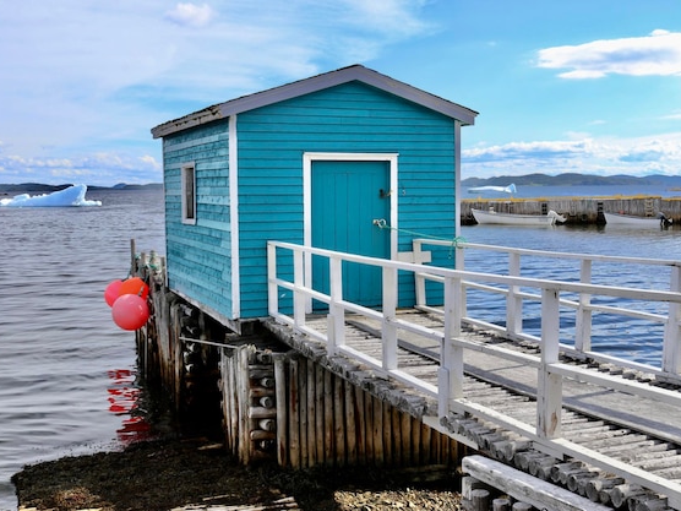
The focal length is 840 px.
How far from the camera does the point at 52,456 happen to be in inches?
545

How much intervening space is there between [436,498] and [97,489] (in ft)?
14.8

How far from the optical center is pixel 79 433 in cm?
1515

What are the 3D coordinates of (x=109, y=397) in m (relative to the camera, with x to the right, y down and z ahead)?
(-4.88, 3.00, 17.70)

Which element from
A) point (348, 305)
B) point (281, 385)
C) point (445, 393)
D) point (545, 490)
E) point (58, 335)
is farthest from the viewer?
point (58, 335)

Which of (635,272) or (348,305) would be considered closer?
(348,305)

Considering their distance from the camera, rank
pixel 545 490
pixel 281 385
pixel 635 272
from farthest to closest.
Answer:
pixel 635 272 → pixel 281 385 → pixel 545 490

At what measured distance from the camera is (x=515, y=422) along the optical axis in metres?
6.14

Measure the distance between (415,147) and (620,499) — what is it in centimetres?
767

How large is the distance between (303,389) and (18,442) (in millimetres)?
6698

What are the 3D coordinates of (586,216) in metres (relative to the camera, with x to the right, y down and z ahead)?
(19.61, -3.13, 66.52)

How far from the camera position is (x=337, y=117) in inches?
456

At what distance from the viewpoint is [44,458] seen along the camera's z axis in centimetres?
1372

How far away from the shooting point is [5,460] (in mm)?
13689

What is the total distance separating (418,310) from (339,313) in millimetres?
3272

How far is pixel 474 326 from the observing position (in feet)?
35.9

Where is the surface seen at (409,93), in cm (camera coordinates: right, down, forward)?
(97, -227, 1174)

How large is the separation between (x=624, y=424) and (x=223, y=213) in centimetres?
664

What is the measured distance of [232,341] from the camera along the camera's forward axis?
11.4m

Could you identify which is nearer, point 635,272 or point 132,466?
point 132,466

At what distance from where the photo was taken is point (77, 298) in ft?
109

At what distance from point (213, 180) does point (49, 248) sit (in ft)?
166

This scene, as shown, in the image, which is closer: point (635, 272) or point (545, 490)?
point (545, 490)
